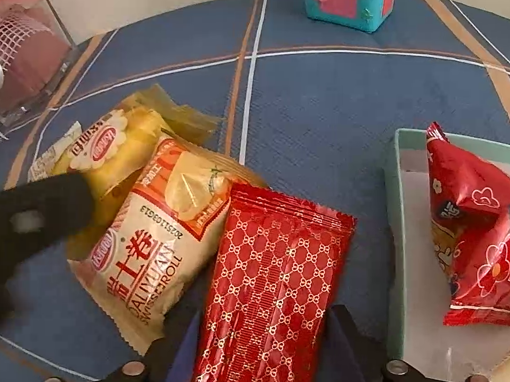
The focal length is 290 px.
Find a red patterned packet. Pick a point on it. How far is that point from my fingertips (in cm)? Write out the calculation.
Where the fingertips would meet: at (265, 315), depth ≈ 12.9 cm
Red patterned packet: at (262, 319), depth ≈ 11.1 cm
Ahead = object depth - fingertip depth = 11.1 - 12.9 = -1.8 cm
Right of the fingertips ≈ -0.1 cm
Down from the fingertips ≈ -0.4 cm
Straight-line distance = √(ahead² + right² + down²) = √((-1.8)² + (-0.1)² + (-0.4)²) = 1.8 cm
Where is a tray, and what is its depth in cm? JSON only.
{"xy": [394, 204], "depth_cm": 11.7}
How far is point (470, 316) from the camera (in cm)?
8.0
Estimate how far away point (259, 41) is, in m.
0.20
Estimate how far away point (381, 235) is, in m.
0.13
